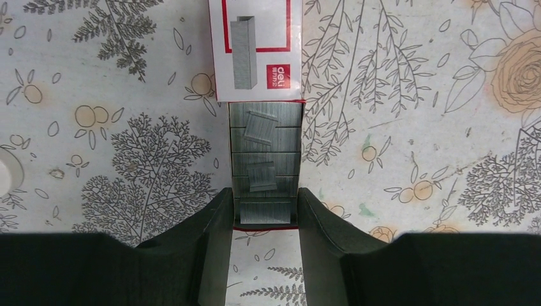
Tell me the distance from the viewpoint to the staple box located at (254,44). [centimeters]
Around 11.1 cm.

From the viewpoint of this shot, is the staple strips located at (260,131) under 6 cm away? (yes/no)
No

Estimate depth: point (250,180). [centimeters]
Close to 13.5 cm.

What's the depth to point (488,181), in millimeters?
It's 158 mm away.

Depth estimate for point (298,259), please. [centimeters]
Estimated at 17.1 cm.

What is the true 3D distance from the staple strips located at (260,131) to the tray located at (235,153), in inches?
Approximately 0.6 in.

